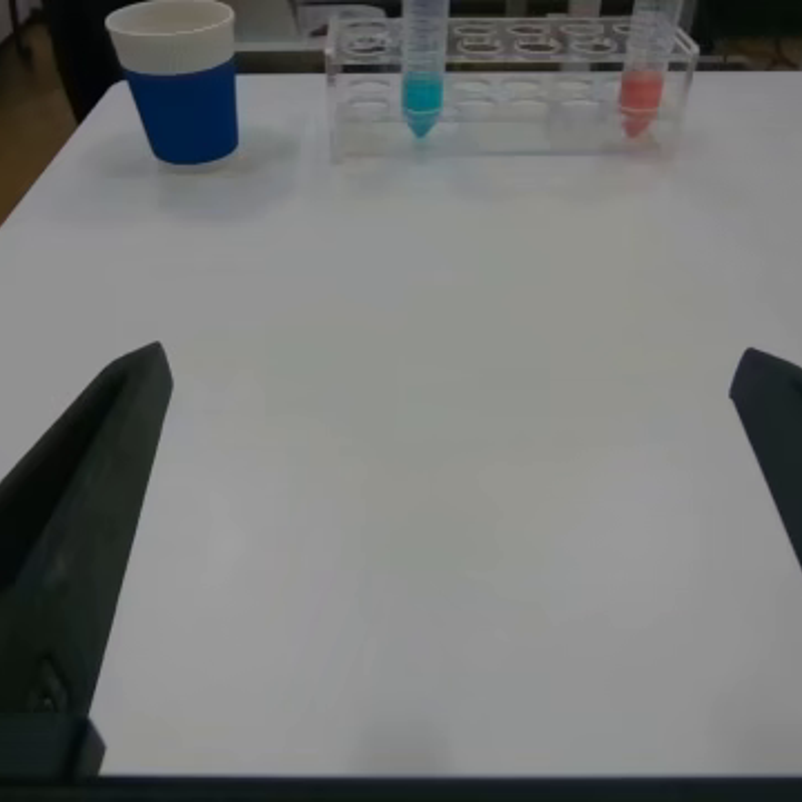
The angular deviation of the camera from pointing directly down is 46°.
